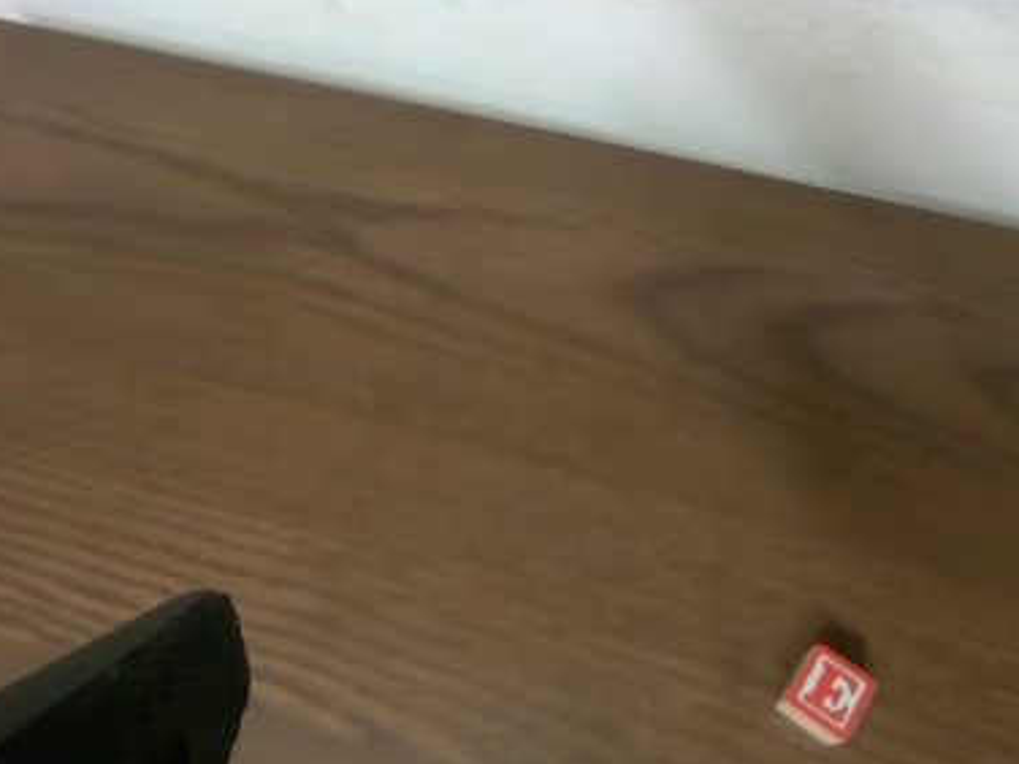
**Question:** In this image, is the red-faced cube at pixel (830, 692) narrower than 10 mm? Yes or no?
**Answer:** no

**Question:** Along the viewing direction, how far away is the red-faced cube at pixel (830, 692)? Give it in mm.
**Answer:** 376

